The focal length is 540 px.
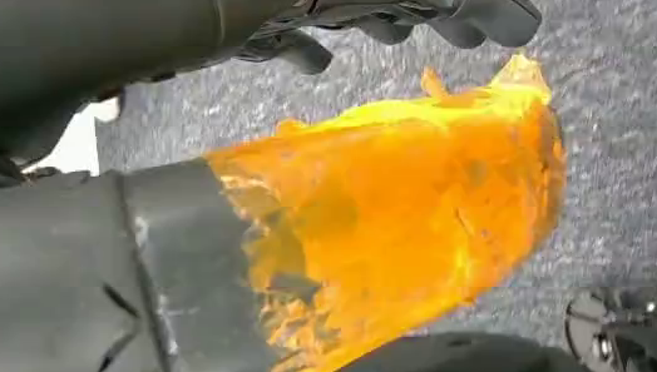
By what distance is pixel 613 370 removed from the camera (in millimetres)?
471

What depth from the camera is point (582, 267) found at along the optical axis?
1.654 ft

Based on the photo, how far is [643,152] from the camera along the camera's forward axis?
463mm

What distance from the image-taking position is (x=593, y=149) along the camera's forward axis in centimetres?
49.2

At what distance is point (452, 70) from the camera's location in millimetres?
598

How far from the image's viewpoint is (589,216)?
497 millimetres

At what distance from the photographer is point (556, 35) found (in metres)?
0.51

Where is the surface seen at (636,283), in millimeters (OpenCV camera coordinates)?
(288, 93, 471)

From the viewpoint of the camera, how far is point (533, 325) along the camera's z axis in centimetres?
53.8

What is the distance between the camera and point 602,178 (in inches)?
19.24

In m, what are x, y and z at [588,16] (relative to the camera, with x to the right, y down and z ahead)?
(0.253, -0.165, 0.489)

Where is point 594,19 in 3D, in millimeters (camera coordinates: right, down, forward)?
(258, -162, 485)
